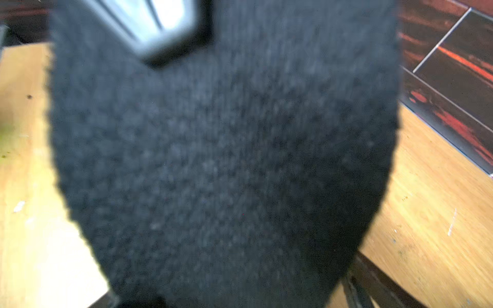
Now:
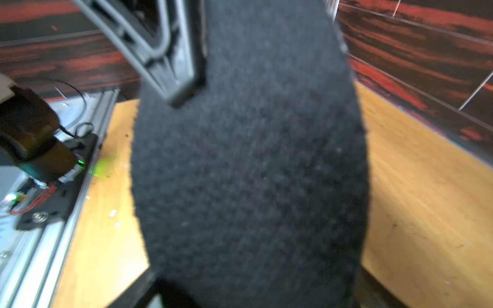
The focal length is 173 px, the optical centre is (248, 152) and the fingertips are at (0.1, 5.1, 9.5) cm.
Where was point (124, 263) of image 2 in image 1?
[46, 270]
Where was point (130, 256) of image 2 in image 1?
[53, 260]
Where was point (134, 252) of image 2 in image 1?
[62, 254]
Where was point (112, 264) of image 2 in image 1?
[26, 274]
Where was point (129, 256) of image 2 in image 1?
[52, 259]
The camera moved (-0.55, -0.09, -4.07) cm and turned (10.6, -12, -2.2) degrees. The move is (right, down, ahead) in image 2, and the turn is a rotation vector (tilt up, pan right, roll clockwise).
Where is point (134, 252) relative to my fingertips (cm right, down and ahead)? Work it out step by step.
In image 1: (62, 254)
Lens distortion: small
Corrected for the turn = (62, 254) rotated by (-10.6, 12, 2.2) degrees = (107, 271)
Disparity in x = 107 - 134 = -27 px
Pixels from centre = 107 - 248 = -141 px
Depth = (focal length · move right - pixels from centre · move ahead) / disparity = (173 · (-0.55) - (-141) · (-4.07)) / (-27) = (-95.15 - 573.87) / (-27) = -669.02 / (-27) = 24.8 cm
Right of the camera ≈ -16.4 cm
Down from the camera ≈ 13.4 cm
Offset = (right, down, depth) - fingertips = (-16.4, 13.4, 24.8) - (0.1, 5.1, 9.5) = (-16.5, 8.3, 15.3) cm
Between the fingers? no
